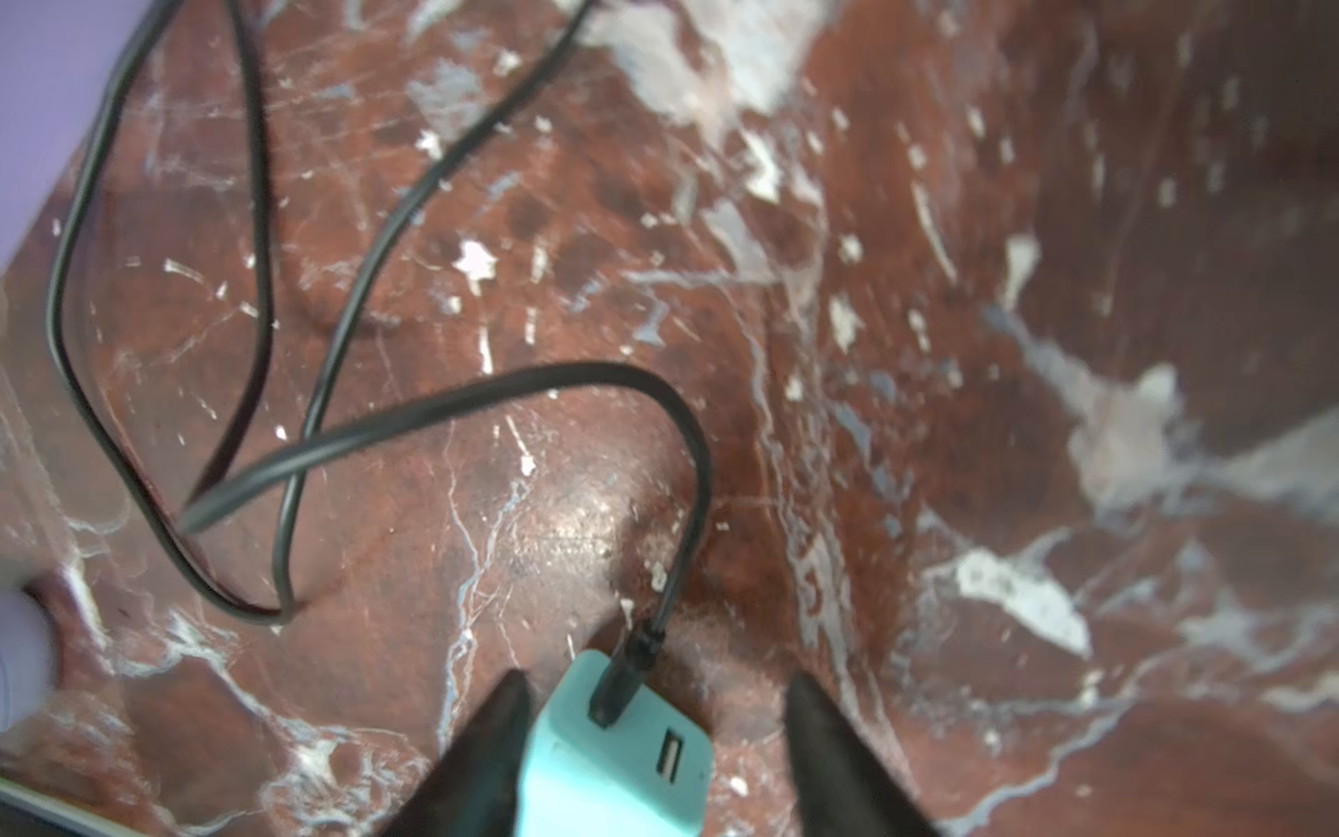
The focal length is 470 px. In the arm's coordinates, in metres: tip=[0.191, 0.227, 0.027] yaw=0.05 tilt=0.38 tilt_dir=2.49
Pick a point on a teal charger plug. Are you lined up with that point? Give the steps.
Teal charger plug: pixel (616, 753)
Going straight down, the gripper lands at: (680, 627)
Offset right in the image ≈ -0.009 m
Offset up in the image ≈ -0.015 m
Image right, in the arm's axes = (cos(yaw), sin(yaw)) = (cos(0.05), sin(0.05)) = (0.999, 0.050)
Image up, in the arm's axes = (-sin(yaw), cos(yaw)) = (-0.050, 0.999)
Move = offset right * image right + offset up * image up = -0.009 * (0.999, 0.050) + (-0.015) * (-0.050, 0.999) = (-0.008, -0.015) m
Goal = tip + move = (0.191, 0.227) + (-0.008, -0.015) = (0.183, 0.212) m
Length of the move = sqrt((-0.008)^2 + (-0.015)^2) = 0.017 m
Lined up (within 0.02 m)? 0.017 < 0.02, so yes
